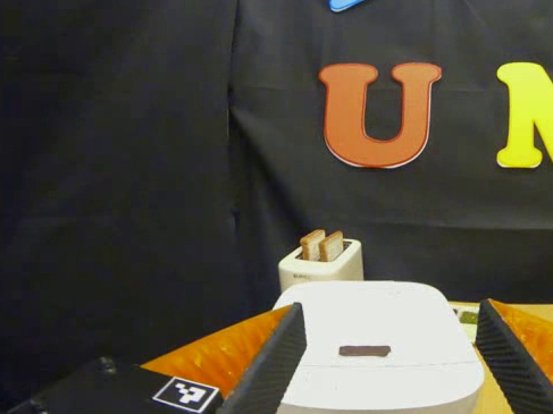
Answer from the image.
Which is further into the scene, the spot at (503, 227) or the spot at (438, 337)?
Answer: The spot at (503, 227) is more distant.
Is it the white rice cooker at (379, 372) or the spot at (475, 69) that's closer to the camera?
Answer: Pretty sure it's the white rice cooker at (379, 372).
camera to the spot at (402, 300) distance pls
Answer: 0.425 m.
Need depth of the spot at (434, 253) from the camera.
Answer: It's 0.836 m away.
